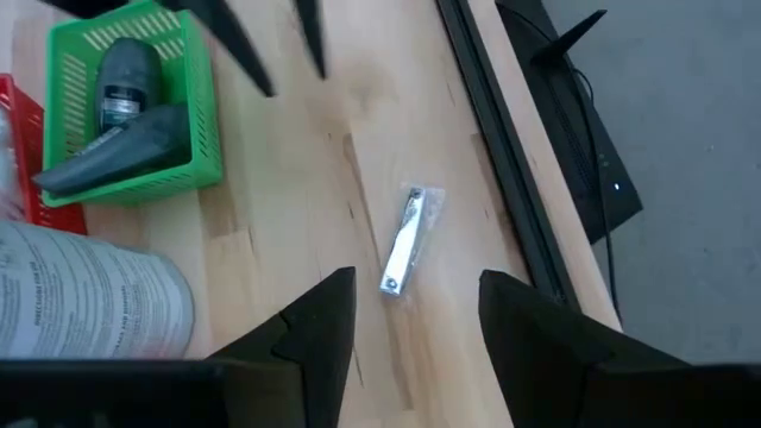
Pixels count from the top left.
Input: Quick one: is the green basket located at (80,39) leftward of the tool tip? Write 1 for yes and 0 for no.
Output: 1
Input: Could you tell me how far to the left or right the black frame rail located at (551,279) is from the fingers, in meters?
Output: 0.099m to the right.
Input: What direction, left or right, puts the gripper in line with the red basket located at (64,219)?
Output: Left.
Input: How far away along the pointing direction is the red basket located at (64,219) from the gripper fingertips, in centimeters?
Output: 17.6cm.
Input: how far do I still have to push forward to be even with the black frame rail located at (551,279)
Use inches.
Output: 4.8in.
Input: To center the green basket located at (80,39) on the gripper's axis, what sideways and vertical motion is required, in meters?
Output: 0.252m to the left, then 0.080m up.
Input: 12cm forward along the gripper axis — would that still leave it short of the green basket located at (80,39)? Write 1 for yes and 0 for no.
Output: 1
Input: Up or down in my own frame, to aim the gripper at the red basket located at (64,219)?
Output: Down.
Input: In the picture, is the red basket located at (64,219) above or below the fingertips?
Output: Above.
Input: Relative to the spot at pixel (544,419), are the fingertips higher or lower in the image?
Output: Higher.
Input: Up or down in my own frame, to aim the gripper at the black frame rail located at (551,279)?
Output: Down.
